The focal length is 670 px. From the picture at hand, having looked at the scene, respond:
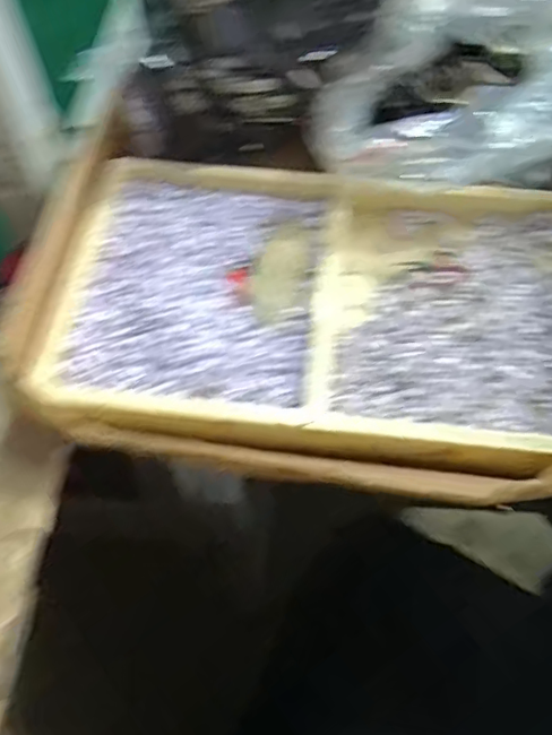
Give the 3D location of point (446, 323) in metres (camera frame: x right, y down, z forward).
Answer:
(0.105, -0.028, 0.411)

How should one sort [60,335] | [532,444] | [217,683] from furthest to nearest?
1. [217,683]
2. [60,335]
3. [532,444]

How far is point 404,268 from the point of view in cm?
44.3

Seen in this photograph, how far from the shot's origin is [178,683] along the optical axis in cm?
95.4

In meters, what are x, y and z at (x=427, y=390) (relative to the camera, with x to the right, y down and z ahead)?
(0.086, 0.012, 0.382)

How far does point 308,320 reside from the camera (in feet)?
1.339

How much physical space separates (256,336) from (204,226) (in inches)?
3.53

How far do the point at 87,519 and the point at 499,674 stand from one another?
1.852ft

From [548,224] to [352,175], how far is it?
0.134 meters

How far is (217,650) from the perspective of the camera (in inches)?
37.73

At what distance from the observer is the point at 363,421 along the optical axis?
37.0 cm

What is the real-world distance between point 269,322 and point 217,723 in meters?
0.722

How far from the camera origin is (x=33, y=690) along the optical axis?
89.4 cm

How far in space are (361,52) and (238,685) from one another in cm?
82.7

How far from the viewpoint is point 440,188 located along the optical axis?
0.451 m

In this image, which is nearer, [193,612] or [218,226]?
[218,226]

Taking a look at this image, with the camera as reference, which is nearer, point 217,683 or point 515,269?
point 515,269

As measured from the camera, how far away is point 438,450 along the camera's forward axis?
14.17 inches

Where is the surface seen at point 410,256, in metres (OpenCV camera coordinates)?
(0.091, -0.076, 0.449)

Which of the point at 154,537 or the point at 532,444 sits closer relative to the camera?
the point at 532,444

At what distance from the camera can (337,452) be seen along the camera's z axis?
367 mm

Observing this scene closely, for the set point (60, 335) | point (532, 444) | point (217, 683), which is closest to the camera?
point (532, 444)

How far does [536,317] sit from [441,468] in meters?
0.121
